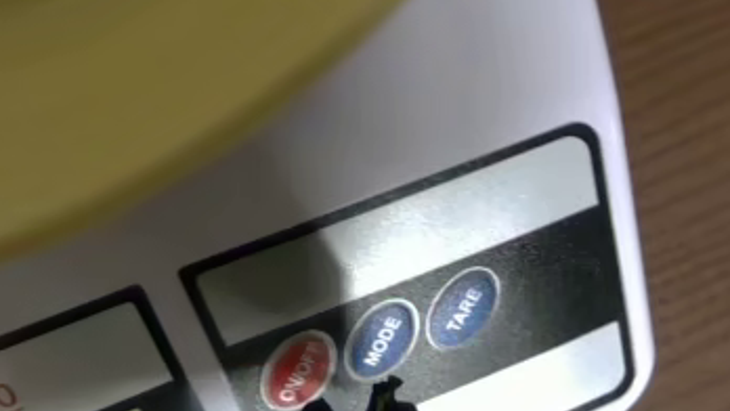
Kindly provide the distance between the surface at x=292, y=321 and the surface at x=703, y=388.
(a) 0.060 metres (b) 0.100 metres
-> b
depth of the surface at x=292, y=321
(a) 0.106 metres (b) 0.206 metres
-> a
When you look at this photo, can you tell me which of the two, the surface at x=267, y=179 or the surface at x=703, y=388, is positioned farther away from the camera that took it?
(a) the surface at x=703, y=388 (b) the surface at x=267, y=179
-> a
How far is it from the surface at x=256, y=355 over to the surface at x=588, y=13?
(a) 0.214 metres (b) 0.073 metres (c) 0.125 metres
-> b
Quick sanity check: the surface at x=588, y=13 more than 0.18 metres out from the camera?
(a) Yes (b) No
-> b
